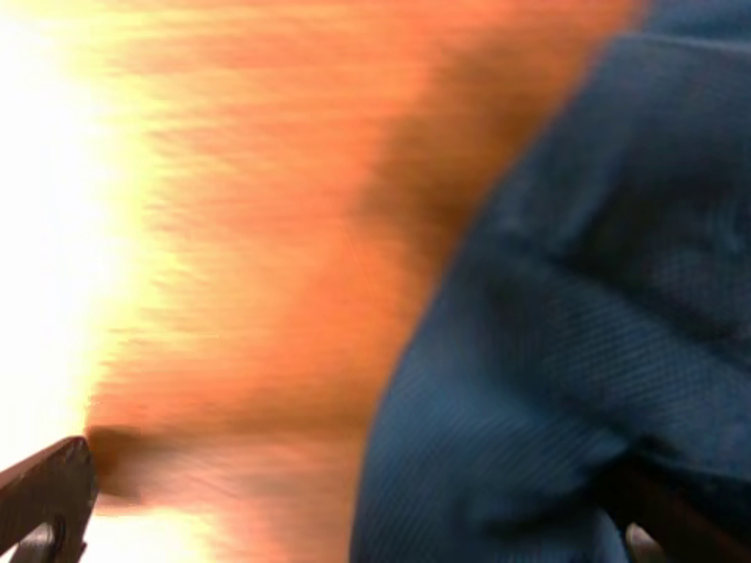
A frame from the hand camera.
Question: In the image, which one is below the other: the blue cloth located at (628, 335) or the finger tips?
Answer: The finger tips.

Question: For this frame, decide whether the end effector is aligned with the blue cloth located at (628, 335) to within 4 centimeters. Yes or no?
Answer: No.

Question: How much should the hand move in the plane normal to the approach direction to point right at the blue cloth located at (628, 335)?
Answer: Right by 5.6 centimeters; up by 2.0 centimeters.

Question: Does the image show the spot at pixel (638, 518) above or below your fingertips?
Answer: Below.

